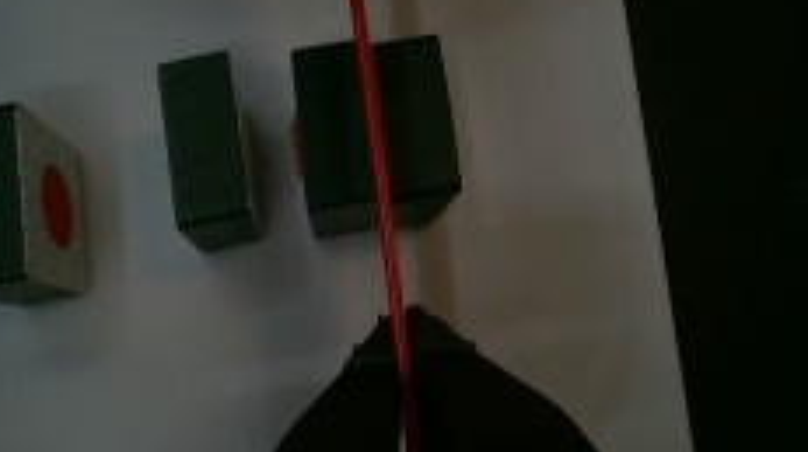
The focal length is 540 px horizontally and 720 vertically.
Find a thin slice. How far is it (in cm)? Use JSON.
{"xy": [204, 145], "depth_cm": 13.2}
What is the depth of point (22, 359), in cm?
15.6
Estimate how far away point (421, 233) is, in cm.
16.9
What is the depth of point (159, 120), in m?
0.167
